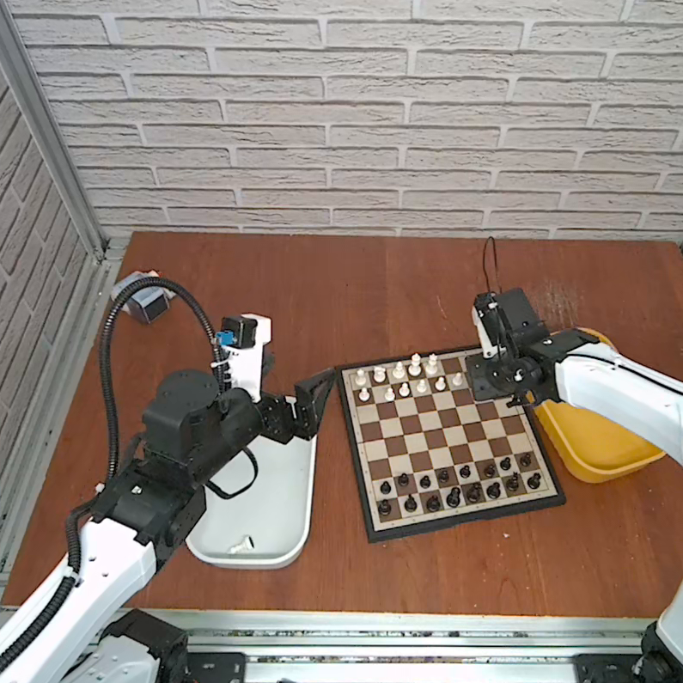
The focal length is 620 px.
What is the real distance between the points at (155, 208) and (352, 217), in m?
0.386
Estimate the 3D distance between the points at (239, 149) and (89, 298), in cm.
40.6
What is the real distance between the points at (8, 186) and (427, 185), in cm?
70.8
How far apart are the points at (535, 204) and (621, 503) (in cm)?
57.8
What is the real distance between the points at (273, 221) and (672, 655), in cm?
94.7
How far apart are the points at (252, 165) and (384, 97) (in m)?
0.279
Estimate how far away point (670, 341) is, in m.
1.130
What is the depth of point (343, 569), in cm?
84.8
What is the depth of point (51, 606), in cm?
47.3
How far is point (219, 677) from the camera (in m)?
0.755
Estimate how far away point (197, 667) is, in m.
0.761
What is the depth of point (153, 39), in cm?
96.4
